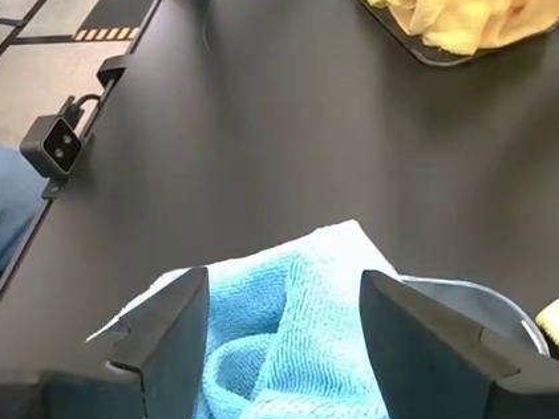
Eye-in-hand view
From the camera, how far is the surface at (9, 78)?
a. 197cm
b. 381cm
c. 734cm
a
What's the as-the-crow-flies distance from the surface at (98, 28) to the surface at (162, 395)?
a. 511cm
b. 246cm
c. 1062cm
b
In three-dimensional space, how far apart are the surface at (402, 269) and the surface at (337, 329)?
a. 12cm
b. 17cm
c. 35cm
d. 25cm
b
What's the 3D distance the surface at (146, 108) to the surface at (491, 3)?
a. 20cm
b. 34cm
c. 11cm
b
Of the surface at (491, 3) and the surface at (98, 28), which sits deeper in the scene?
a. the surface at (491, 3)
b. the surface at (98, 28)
b
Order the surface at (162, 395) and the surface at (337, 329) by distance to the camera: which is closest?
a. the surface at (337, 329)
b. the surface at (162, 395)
b
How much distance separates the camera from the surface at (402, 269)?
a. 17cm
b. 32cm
b
